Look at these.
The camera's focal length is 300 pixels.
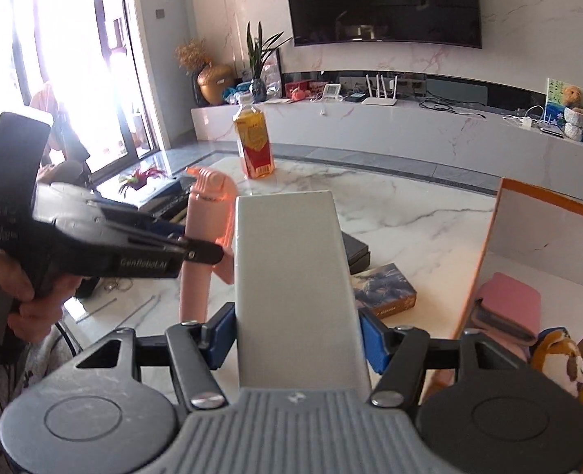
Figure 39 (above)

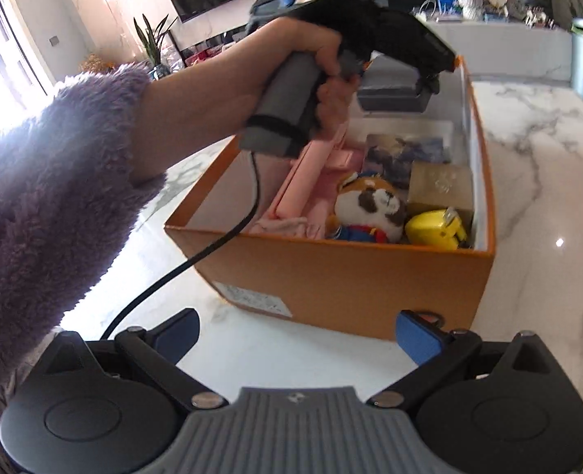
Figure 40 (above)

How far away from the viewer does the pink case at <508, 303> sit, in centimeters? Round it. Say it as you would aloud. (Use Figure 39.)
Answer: Twenty-four centimetres.
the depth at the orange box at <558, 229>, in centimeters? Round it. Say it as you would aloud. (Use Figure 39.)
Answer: Twenty-seven centimetres.
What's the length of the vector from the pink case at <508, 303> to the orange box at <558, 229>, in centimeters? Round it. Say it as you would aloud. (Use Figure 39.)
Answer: Thirteen centimetres.
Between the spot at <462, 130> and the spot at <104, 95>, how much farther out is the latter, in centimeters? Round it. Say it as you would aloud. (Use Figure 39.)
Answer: Seventy-one centimetres.
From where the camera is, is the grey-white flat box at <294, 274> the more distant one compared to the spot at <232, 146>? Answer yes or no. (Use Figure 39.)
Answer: No.
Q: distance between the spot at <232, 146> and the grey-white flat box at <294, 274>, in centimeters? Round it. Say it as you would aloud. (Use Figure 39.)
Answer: Two hundred twenty-six centimetres.
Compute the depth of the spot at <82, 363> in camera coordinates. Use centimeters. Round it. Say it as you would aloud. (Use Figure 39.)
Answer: Six centimetres.
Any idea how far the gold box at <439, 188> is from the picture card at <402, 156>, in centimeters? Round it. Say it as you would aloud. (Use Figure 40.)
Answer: Seven centimetres.
